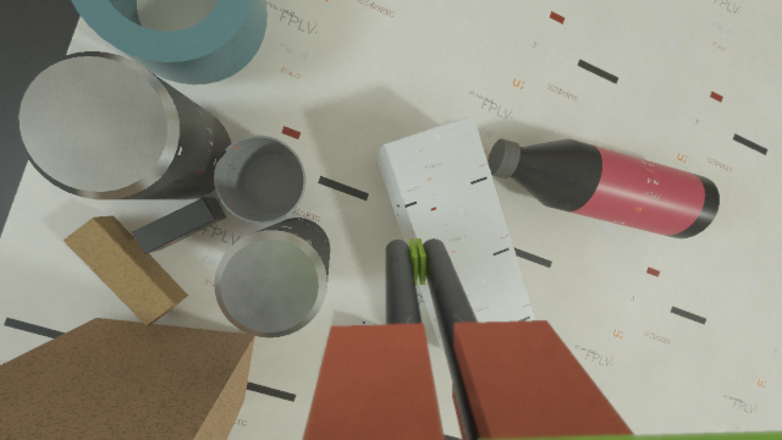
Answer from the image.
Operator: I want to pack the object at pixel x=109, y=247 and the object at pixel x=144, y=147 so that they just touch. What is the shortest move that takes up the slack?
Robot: 35 millimetres
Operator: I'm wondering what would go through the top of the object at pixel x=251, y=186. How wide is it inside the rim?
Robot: 55 millimetres
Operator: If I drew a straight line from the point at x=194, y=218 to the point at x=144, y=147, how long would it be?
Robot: 90 millimetres
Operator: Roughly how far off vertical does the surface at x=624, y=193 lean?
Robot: 74°
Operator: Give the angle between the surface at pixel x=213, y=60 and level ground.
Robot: 90°
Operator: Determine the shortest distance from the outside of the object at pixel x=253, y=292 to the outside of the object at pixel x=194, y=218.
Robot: 35 millimetres
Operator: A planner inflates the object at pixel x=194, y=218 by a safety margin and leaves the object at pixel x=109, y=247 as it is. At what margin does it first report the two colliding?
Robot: 10 millimetres
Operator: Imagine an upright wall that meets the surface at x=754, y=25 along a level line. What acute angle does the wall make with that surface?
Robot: 90°
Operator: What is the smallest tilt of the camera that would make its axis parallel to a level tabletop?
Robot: 81°
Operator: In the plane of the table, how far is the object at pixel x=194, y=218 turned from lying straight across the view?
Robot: 27°
